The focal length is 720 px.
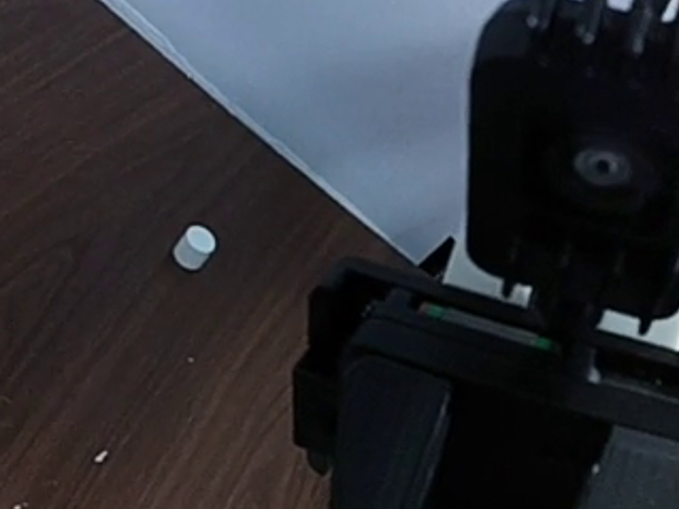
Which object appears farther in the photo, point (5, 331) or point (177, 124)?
point (177, 124)

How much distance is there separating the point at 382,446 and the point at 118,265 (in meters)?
0.393

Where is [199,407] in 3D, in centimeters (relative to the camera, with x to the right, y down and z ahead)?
(-9.0, 9.8, 44.8)

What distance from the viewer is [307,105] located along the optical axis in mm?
709

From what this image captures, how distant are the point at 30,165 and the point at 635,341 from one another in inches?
17.74

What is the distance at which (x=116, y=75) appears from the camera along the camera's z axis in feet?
1.946

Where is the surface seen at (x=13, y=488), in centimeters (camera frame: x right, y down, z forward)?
(-17.3, 12.4, 34.2)

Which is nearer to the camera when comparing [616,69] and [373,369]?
[616,69]

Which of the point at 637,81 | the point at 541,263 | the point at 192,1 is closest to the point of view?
the point at 637,81

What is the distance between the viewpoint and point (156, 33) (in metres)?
0.714

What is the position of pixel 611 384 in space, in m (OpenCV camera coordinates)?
(0.052, 0.026, 0.131)

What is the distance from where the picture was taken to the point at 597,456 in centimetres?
11.9

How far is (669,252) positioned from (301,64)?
2.062ft

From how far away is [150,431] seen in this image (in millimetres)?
416

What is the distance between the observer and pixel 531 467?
0.124m

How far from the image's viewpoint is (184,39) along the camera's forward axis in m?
0.710

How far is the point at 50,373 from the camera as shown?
15.64 inches

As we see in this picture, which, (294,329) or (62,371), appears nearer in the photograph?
(62,371)

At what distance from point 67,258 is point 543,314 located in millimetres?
390

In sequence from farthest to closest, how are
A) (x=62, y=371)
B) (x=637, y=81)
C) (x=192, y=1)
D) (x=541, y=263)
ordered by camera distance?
(x=192, y=1) → (x=62, y=371) → (x=541, y=263) → (x=637, y=81)

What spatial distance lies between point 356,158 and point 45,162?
1.082ft

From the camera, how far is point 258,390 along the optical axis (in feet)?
1.596

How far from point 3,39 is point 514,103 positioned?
56.3cm
